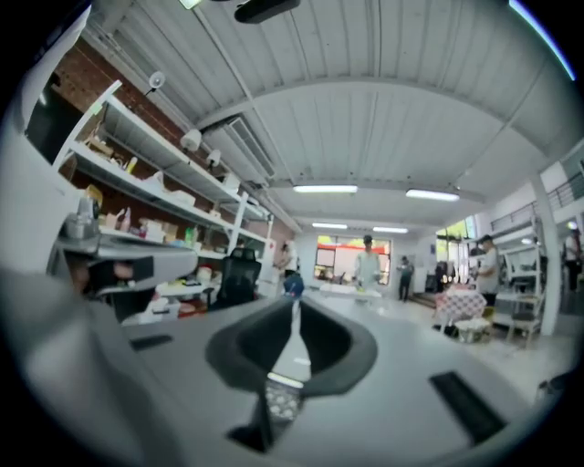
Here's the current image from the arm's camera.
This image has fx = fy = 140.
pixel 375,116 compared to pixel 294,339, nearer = pixel 375,116
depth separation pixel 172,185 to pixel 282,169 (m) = 1.34
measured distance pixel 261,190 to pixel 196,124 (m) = 1.89
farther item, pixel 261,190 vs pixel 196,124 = pixel 261,190
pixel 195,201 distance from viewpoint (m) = 1.76
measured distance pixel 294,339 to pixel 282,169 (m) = 3.09
